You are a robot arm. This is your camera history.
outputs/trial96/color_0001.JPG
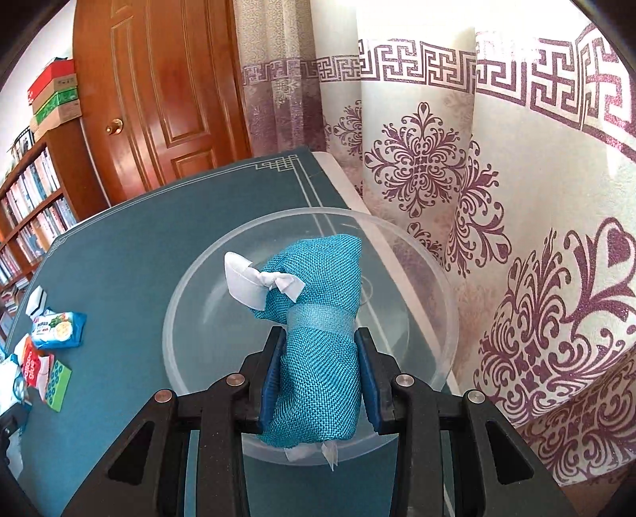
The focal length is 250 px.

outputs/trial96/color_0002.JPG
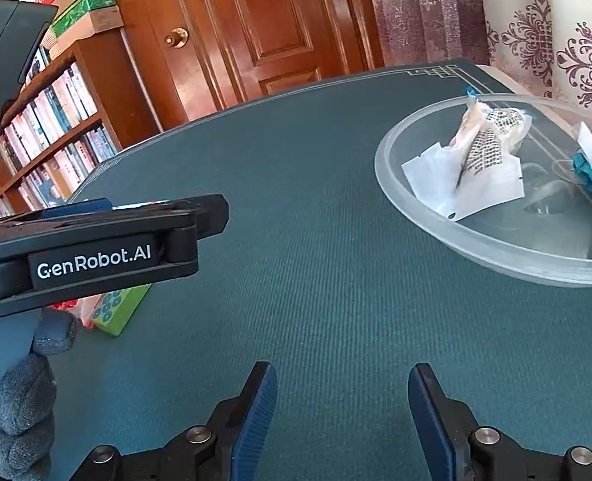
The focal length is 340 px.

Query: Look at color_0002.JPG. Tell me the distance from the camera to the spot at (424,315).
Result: 156 mm
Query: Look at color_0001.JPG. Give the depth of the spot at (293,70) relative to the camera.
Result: 369 mm
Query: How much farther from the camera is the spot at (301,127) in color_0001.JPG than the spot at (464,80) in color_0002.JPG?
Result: 61 mm
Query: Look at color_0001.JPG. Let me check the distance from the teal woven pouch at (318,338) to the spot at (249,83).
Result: 544 mm
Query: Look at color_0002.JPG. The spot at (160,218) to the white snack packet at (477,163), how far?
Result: 177 mm
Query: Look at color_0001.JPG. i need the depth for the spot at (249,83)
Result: 401 mm
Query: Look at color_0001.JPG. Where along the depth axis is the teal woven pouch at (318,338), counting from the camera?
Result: 100 mm
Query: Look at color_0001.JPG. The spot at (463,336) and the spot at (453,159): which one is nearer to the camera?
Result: the spot at (463,336)
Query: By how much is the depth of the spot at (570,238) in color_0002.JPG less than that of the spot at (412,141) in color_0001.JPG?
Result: 69 mm
